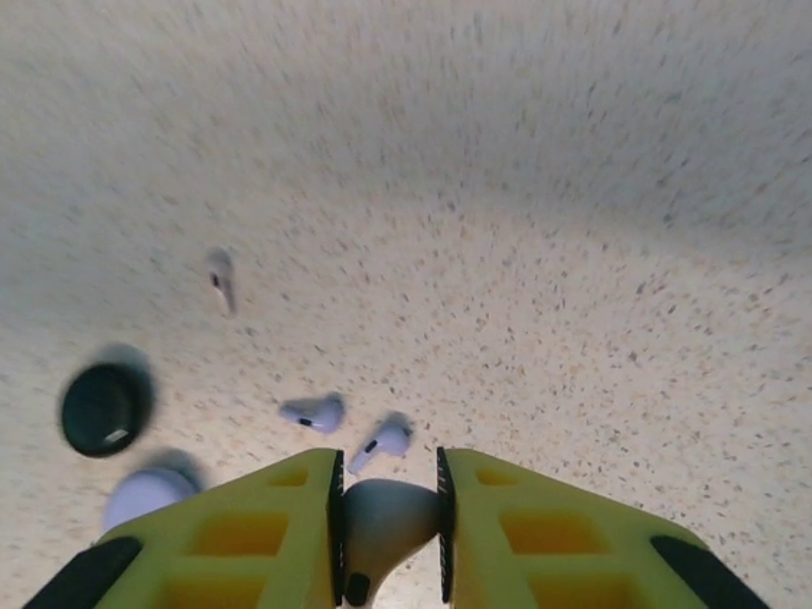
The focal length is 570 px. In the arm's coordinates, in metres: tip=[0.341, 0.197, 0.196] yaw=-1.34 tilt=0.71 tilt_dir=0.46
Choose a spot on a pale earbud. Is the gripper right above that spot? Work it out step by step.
Pale earbud: at (384, 520)
Where the gripper would land: (391, 478)
Error right in the picture: about 0.000 m
Error up in the picture: about -0.006 m
Picture right, in the arm's axes = (cos(yaw), sin(yaw)) = (cos(-1.34), sin(-1.34)) = (0.229, -0.973)
Picture up, in the arm's axes = (-sin(yaw), cos(yaw)) = (0.973, 0.229)
Move = error right * picture right + error up * picture up = 0.000 * (0.229, -0.973) + (-0.006) * (0.973, 0.229) = (-0.006, -0.001) m
New position = tip + move = (0.341, 0.197) + (-0.006, -0.001) = (0.335, 0.196) m
Length of the move = sqrt((-0.006)^2 + (-0.001)^2) = 0.006 m
Lined up (within 0.02 m)? 0.006 < 0.02, so yes
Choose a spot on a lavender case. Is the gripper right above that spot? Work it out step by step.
Lavender case: at (147, 491)
Where the gripper would land: (391, 478)
Error right in the picture: about -0.153 m
Error up in the picture: about -0.032 m
Picture right, in the arm's axes = (cos(yaw), sin(yaw)) = (cos(-1.34), sin(-1.34)) = (0.229, -0.973)
Picture up, in the arm's axes = (-sin(yaw), cos(yaw)) = (0.973, 0.229)
Move = error right * picture right + error up * picture up = -0.153 * (0.229, -0.973) + (-0.032) * (0.973, 0.229) = (-0.066, 0.142) m
New position = tip + move = (0.341, 0.197) + (-0.066, 0.142) = (0.275, 0.339) m
Length of the move = sqrt((-0.066)^2 + 0.142^2) = 0.157 m
Lined up (within 0.02 m)? 0.157 >= 0.02, so no
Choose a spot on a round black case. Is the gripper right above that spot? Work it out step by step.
Round black case: at (104, 410)
Where the gripper would land: (391, 478)
Error right in the picture: about -0.180 m
Error up in the picture: about 0.007 m
Picture right, in the arm's axes = (cos(yaw), sin(yaw)) = (cos(-1.34), sin(-1.34)) = (0.229, -0.973)
Picture up, in the arm's axes = (-sin(yaw), cos(yaw)) = (0.973, 0.229)
Move = error right * picture right + error up * picture up = -0.180 * (0.229, -0.973) + 0.007 * (0.973, 0.229) = (-0.034, 0.177) m
New position = tip + move = (0.341, 0.197) + (-0.034, 0.177) = (0.307, 0.374) m
Length of the move = sqrt((-0.034)^2 + 0.177^2) = 0.180 m
Lined up (within 0.02 m)? 0.180 >= 0.02, so no
